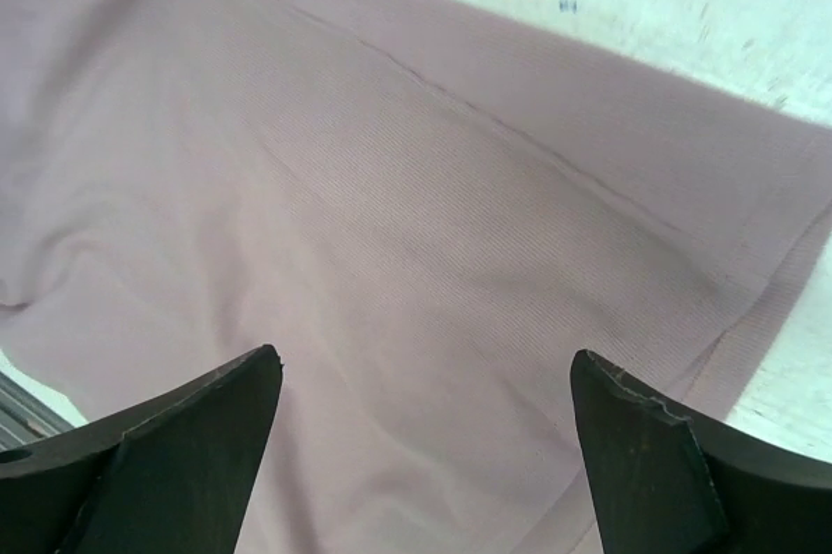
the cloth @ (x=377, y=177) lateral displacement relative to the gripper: 2.6 cm to the left
